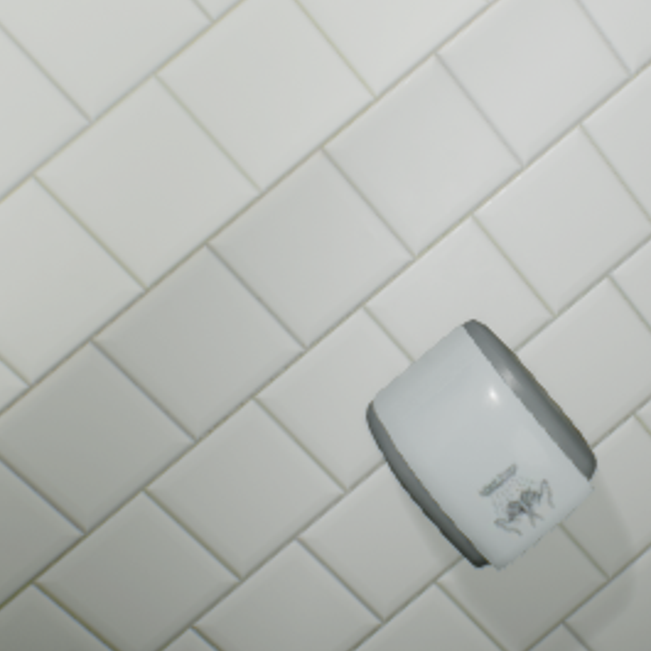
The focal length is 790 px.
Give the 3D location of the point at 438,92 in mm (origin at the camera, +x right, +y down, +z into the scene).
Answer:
(198, -399, 1312)

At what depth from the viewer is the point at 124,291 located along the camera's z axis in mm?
1414

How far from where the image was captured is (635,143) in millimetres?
1313

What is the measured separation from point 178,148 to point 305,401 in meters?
0.48

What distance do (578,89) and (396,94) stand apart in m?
0.32

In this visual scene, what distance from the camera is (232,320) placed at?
4.65 feet

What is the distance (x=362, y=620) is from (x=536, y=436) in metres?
0.56

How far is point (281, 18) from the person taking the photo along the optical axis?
130 centimetres

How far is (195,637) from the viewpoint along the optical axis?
1561 millimetres

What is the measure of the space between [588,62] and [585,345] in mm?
510

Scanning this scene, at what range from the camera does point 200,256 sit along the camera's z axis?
4.58ft

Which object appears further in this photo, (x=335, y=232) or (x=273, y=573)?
(x=273, y=573)

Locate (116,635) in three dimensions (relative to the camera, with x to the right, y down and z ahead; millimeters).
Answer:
(-353, 555, 1562)

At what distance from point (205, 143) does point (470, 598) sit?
973mm

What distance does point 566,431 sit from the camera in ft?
4.07

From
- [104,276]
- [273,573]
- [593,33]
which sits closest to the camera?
[593,33]

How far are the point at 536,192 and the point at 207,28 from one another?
60 cm

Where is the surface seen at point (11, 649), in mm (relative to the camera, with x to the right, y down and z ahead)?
(-528, 569, 1574)

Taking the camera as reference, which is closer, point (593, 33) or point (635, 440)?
point (593, 33)

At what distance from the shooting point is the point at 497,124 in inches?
51.9

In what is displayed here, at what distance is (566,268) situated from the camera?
4.50ft

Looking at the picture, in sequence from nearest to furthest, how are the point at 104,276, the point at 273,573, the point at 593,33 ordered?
the point at 593,33
the point at 104,276
the point at 273,573

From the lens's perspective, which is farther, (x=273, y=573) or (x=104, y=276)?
(x=273, y=573)
